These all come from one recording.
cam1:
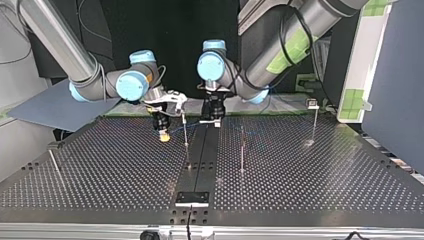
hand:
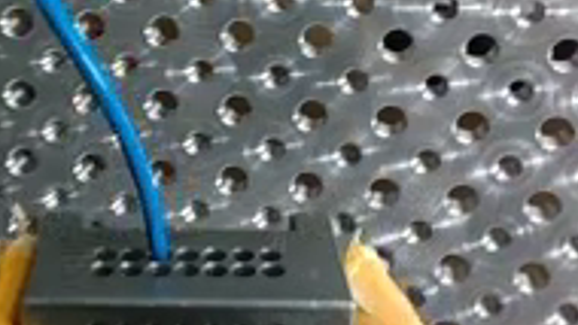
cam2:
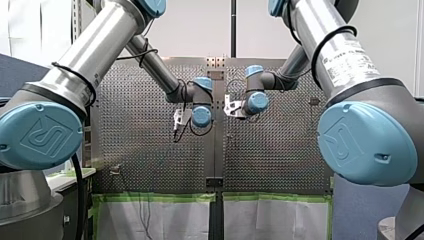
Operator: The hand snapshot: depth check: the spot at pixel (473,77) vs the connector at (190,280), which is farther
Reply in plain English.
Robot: The more distant is the spot at pixel (473,77).
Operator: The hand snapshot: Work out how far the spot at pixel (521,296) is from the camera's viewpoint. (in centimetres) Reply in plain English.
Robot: Its depth is about 26 centimetres.
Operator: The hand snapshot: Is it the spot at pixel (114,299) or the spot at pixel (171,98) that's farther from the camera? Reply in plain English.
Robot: The spot at pixel (171,98) is farther.
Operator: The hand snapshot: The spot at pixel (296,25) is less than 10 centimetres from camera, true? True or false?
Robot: False
